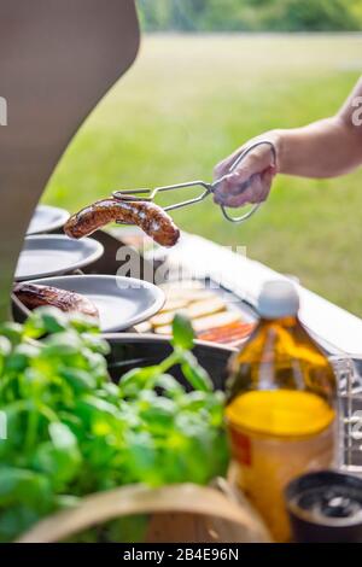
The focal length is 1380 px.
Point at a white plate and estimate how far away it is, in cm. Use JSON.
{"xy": [114, 298], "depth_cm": 183.7}
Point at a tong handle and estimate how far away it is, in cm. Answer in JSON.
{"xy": [247, 182], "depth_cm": 208.7}
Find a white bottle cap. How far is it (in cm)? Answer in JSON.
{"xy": [278, 299], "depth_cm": 125.9}
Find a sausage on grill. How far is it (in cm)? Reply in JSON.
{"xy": [127, 216], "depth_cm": 184.5}
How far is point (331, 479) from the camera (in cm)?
123.5
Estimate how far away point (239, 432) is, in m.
1.24
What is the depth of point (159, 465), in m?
1.20
